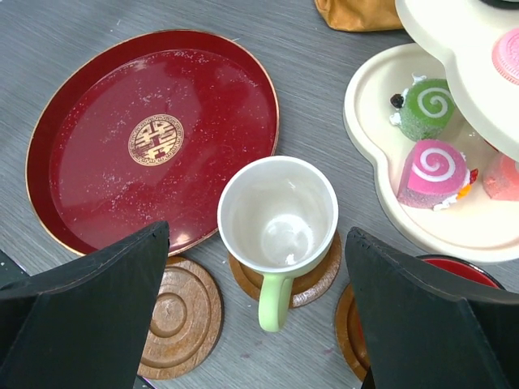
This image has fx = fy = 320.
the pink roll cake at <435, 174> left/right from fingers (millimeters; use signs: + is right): 156
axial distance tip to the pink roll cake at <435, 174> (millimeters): 110
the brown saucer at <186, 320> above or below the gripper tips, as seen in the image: below
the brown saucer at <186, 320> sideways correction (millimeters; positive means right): -66
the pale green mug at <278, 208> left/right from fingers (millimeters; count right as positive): 19
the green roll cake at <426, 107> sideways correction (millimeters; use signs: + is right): 161
